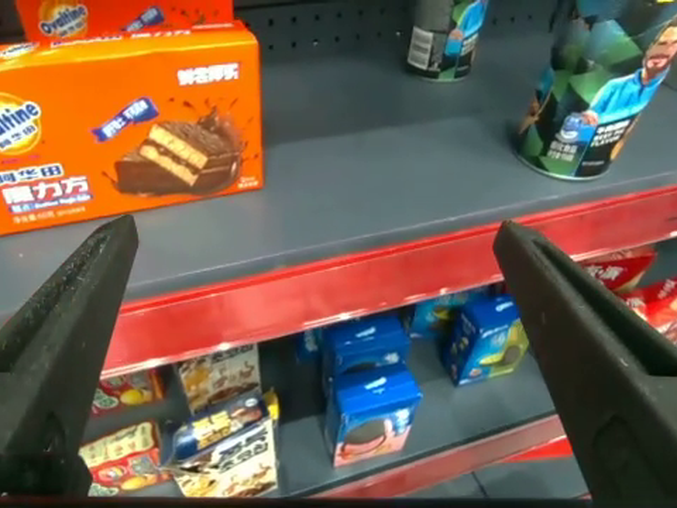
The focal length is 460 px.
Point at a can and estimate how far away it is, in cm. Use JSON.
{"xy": [622, 35], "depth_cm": 26.8}
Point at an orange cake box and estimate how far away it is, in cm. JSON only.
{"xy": [99, 127], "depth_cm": 25.6}
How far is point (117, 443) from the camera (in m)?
0.514
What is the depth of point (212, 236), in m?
0.284
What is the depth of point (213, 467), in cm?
46.5
